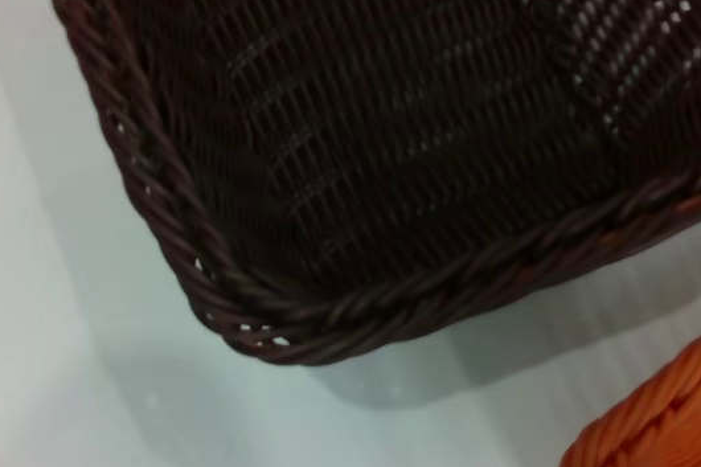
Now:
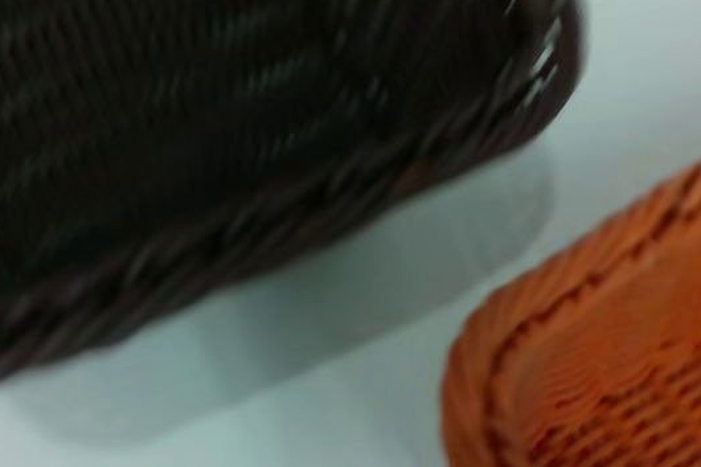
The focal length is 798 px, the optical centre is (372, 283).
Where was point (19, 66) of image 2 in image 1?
[302, 108]
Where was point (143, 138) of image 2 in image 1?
[399, 168]
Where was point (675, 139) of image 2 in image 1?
out of view
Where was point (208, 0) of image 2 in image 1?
[454, 49]
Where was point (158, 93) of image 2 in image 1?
[411, 129]
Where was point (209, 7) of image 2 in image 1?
[455, 54]
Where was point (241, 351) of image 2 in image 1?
[477, 353]
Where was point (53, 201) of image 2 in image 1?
[328, 220]
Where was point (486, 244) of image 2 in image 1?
out of view
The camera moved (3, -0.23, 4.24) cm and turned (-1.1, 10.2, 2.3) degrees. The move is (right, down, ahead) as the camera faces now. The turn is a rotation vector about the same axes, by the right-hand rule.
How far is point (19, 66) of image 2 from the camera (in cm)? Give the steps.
Match in image 1: (302, 108)
Lens distortion: small
Without the rotation = (302, 108) rotated by (1.1, -10.2, -2.3) degrees = (147, 92)
Disparity in x = 147 - 19 = 128 px
Pixels from centre = 147 - 372 = -225 px
Depth = (focal length * move right - pixels from centre * move ahead) / disparity = (798 * 3 - (-225) * 4.24) / 128 = (2394 - (-954)) / 128 = 3348 / 128 = 26.2 cm
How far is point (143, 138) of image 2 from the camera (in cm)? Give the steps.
Match in image 1: (399, 168)
Lens distortion: small
Without the rotation = (399, 168) rotated by (1.1, -10.2, -2.3) degrees = (251, 153)
Disparity in x = 251 - 143 = 108 px
Pixels from centre = 251 - 372 = -121 px
Depth = (focal length * move right - pixels from centre * move ahead) / disparity = (798 * 3 - (-121) * 4.24) / 108 = (2394 - (-513.04)) / 108 = 2907.04 / 108 = 26.9 cm
